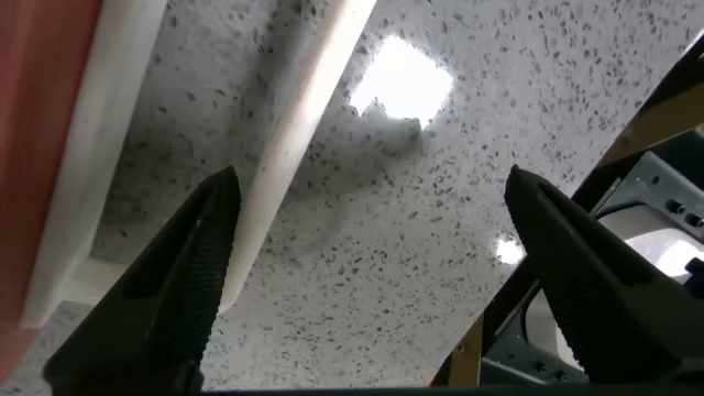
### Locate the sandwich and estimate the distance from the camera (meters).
Sandwich not found

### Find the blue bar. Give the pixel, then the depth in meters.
No blue bar in view

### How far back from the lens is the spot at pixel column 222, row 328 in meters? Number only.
0.170

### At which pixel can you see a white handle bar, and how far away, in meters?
column 303, row 121, 0.121 metres

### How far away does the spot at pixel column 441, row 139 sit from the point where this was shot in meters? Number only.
0.157

